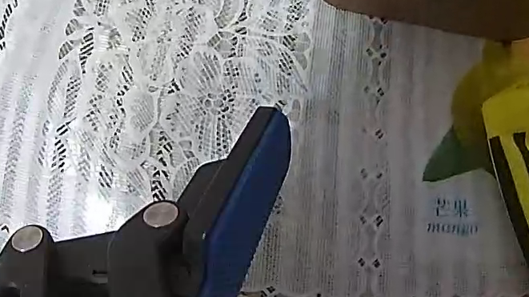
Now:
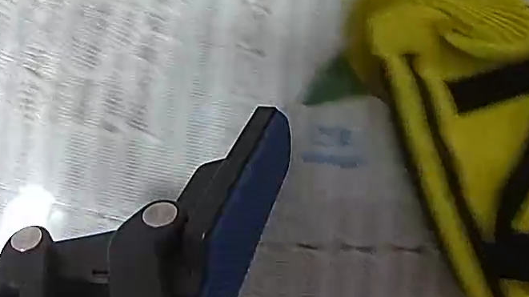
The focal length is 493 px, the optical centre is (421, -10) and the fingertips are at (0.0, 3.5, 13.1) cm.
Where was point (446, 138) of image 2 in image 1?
out of view
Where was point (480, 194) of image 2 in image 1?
out of view
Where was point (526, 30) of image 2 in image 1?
out of view
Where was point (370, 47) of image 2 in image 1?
[485, 130]
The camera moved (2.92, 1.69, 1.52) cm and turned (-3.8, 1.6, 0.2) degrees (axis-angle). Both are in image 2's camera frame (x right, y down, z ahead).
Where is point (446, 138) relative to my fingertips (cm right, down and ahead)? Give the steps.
In image 1: out of view, so can't triangulate
Depth by eye: about 12.8 cm
Right of the camera: about 0.7 cm
Down from the camera: about 4.0 cm
From the fingertips = (right, down, depth) - fingertips = (0.7, 4.0, 12.8) - (0.0, 3.5, 13.1) = (0.7, 0.5, -0.3) cm
Is that point where the fingertips would close? yes
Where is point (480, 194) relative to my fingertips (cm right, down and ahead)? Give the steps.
In image 1: out of view, so can't triangulate
Depth by eye: about 12.1 cm
Right of the camera: about 1.5 cm
Down from the camera: about 5.4 cm
From the fingertips = (right, down, depth) - fingertips = (1.5, 5.4, 12.1) - (0.0, 3.5, 13.1) = (1.5, 1.9, -1.0) cm
Is that point where the fingertips would close? maybe
